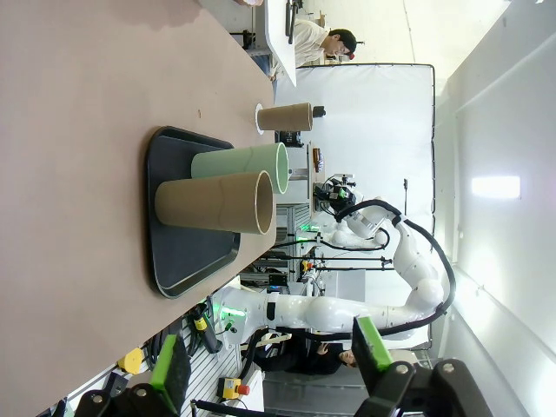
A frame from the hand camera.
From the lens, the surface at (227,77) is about 674mm away.
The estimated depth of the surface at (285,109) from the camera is 891mm.
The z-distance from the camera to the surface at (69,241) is 278mm.
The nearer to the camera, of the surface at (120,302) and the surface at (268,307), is the surface at (120,302).
